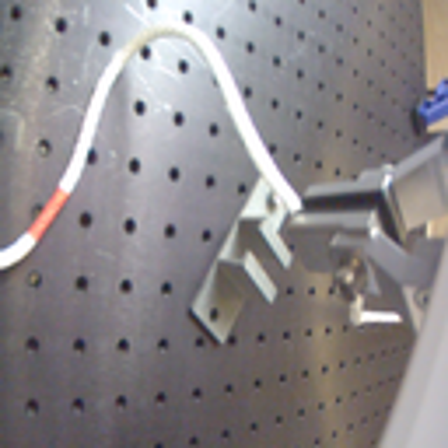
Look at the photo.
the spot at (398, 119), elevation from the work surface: 0 mm.
